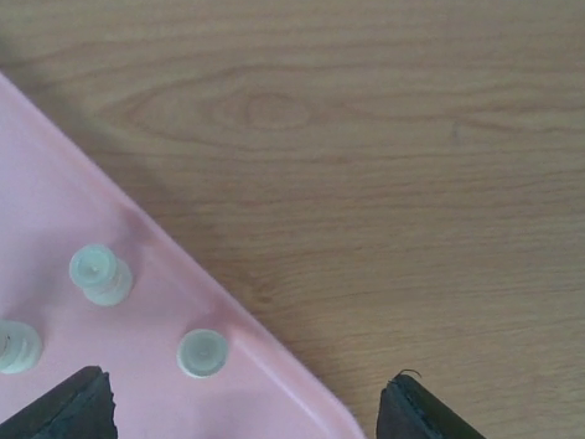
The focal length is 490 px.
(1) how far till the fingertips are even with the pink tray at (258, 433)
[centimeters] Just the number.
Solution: 4.6
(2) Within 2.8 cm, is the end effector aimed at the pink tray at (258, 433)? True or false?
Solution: false
